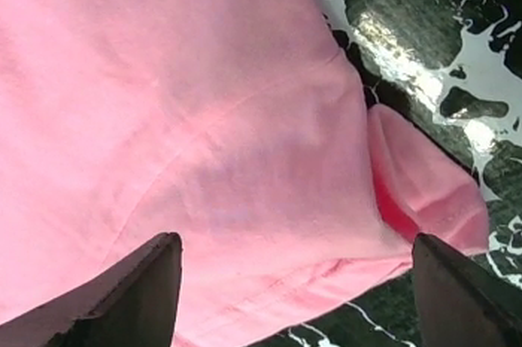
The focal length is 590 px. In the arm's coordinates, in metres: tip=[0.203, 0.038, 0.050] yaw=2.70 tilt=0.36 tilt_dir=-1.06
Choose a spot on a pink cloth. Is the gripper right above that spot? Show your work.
Pink cloth: pixel (81, 58)
Going straight down, the gripper lands at: (312, 208)
Error right in the picture ≈ -0.080 m
Error up in the picture ≈ 0.024 m
Picture right, in the arm's axes = (cos(yaw), sin(yaw)) = (cos(2.70), sin(2.70)) = (-0.904, 0.427)
Picture up, in the arm's axes = (-sin(yaw), cos(yaw)) = (-0.427, -0.904)
Move = error right * picture right + error up * picture up = -0.080 * (-0.904, 0.427) + 0.024 * (-0.427, -0.904) = (0.062, -0.056) m
New position = tip + move = (0.203, 0.038) + (0.062, -0.056) = (0.265, -0.018) m
Length of the move = sqrt(0.062^2 + (-0.056)^2) = 0.084 m
Lined up (within 0.02 m)? 0.084 >= 0.02, so no
